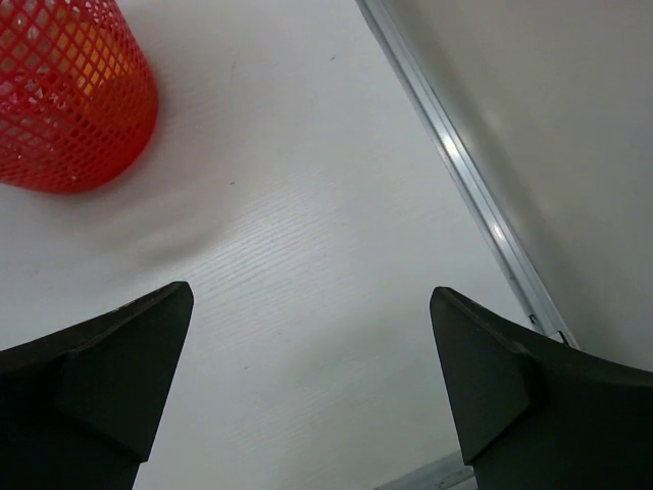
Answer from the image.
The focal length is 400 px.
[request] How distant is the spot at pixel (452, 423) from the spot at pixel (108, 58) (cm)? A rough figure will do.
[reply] 40 cm.
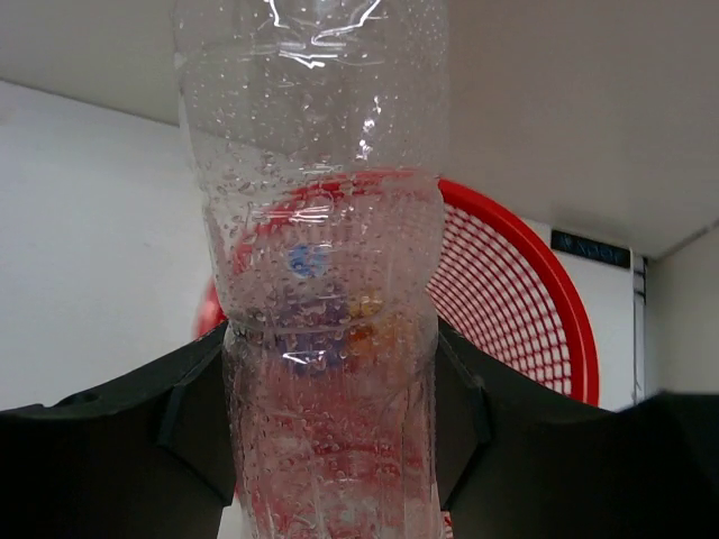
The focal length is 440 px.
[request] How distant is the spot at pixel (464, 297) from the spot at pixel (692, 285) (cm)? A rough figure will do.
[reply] 33 cm.
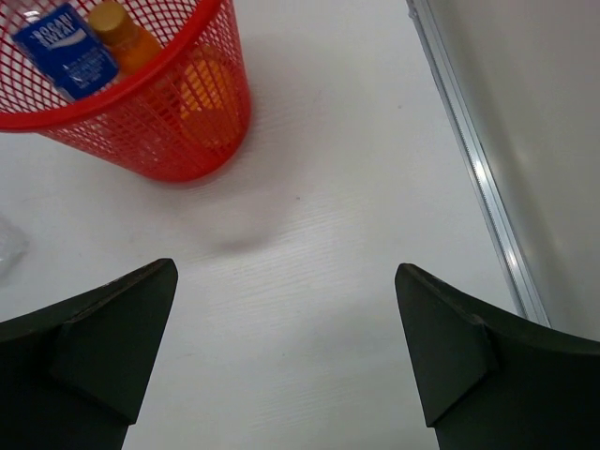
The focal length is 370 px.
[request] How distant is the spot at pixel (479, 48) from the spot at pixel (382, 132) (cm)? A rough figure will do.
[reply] 15 cm.
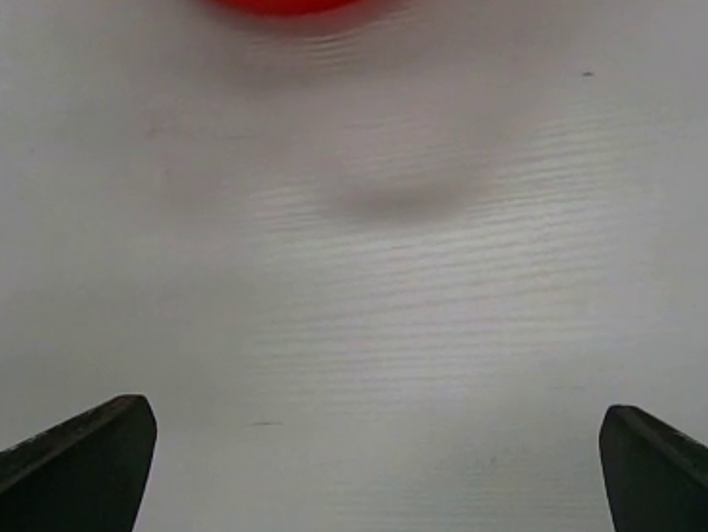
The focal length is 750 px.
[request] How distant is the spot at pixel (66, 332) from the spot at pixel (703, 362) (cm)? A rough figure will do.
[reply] 29 cm.
